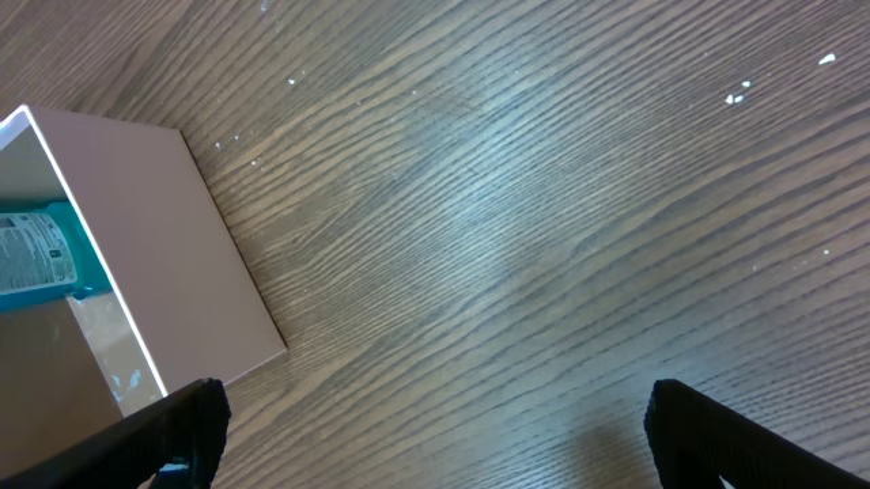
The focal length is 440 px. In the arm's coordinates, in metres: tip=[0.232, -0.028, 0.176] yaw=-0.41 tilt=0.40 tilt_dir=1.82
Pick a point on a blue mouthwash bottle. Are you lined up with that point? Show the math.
Blue mouthwash bottle: at (49, 264)
Spot straight below the gripper: (508, 265)
Error right in the image ~ -0.309 m
Error up in the image ~ -0.006 m
Image right, in the arm's axes = (cos(yaw), sin(yaw)) = (cos(-0.41), sin(-0.41)) = (0.917, -0.399)
Image up, in the arm's axes = (-sin(yaw), cos(yaw)) = (0.399, 0.917)
Move = error right * image right + error up * image up = -0.309 * (0.917, -0.399) + (-0.006) * (0.399, 0.917) = (-0.286, 0.118) m
Target = tip + move = (0.232, -0.028) + (-0.286, 0.118) = (-0.054, 0.090) m
Length of the move = sqrt((-0.286)**2 + 0.118**2) = 0.309 m
Lined up (within 0.02 m)? 0.309 >= 0.02, so no
